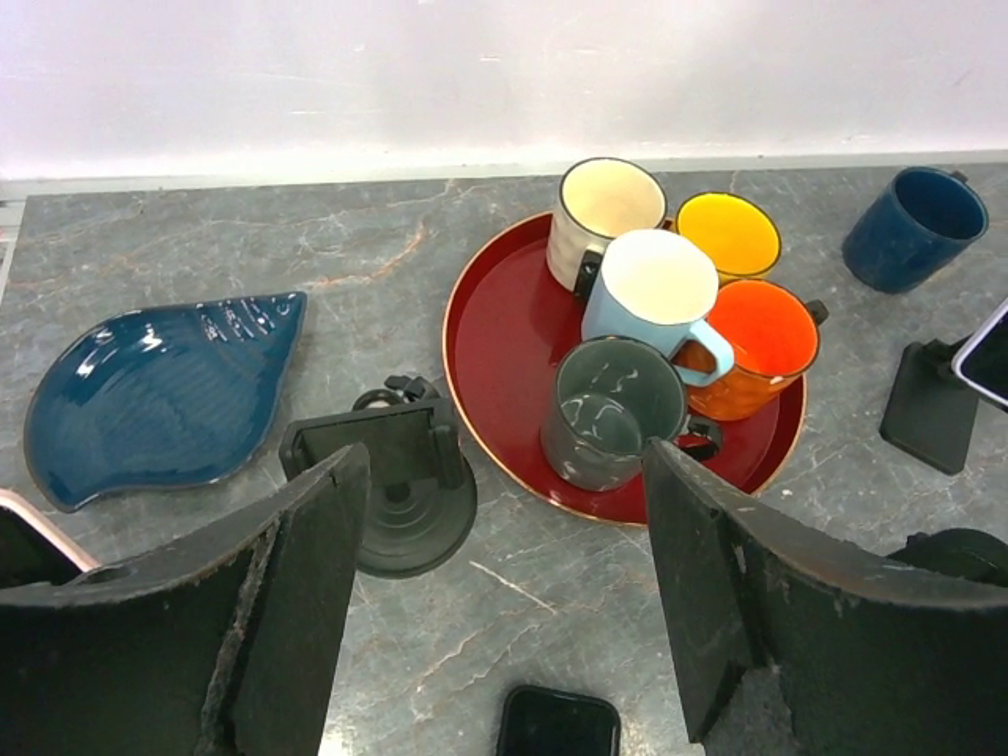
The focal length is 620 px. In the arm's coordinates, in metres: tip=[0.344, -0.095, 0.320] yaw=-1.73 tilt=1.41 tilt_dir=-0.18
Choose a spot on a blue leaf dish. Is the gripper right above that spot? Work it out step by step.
Blue leaf dish: at (158, 394)
Where the gripper would land: (462, 640)
Offset right in the picture ≈ -0.231 m
Offset up in the picture ≈ 0.161 m
Picture right, in the arm's axes = (cos(yaw), sin(yaw)) = (cos(-1.73), sin(-1.73)) = (-0.159, -0.987)
Picture up, in the arm's axes = (-sin(yaw), cos(yaw)) = (0.987, -0.159)
Move = offset right × picture right + offset up × picture up = -0.231 × (-0.159, -0.987) + 0.161 × (0.987, -0.159) = (0.196, 0.202) m
Target = tip + move = (0.344, -0.095) + (0.196, 0.202) = (0.540, 0.107) m
Distance to move = √(0.196² + 0.202²) = 0.281 m
Lined up (within 0.02 m)? 0.281 ≥ 0.02, so no
